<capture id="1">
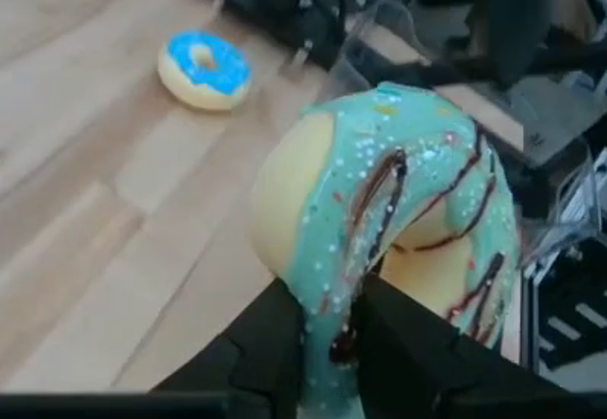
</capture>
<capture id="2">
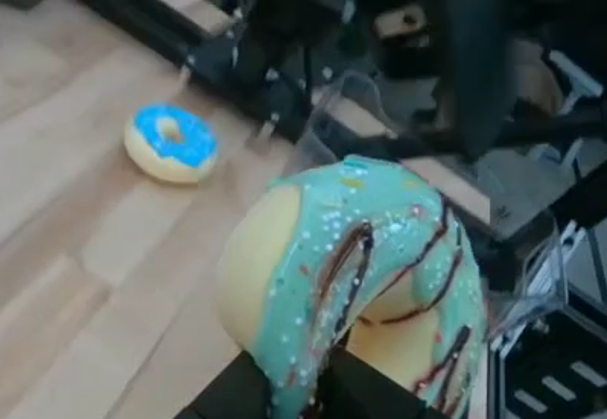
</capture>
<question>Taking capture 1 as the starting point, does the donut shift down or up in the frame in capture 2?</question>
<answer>Down</answer>
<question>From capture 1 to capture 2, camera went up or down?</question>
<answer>Up</answer>
